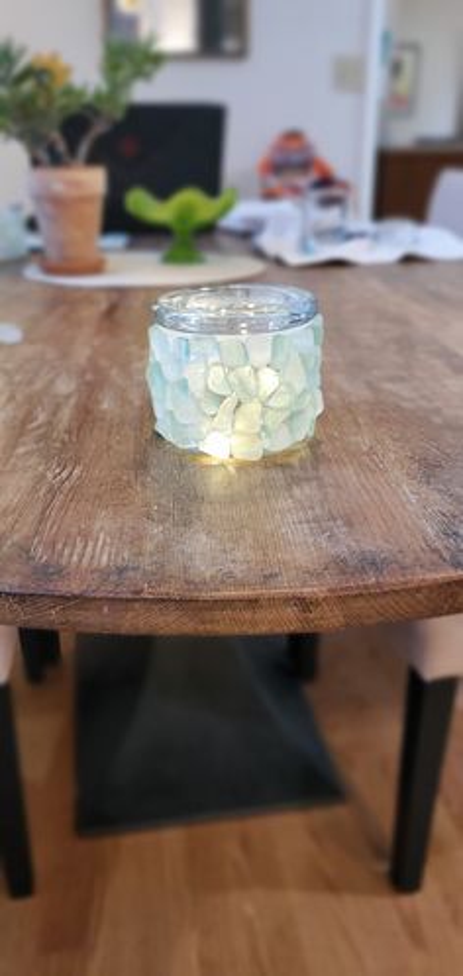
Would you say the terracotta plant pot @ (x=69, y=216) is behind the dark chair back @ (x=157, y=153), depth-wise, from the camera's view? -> No.
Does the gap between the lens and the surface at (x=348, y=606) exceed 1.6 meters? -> No.
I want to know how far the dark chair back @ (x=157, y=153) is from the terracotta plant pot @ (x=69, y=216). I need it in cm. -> 60.4 centimeters.
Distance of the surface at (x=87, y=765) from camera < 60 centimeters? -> No.
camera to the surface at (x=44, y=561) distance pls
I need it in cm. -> 78.0 centimeters.
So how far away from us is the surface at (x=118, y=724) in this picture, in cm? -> 144.2 centimeters.
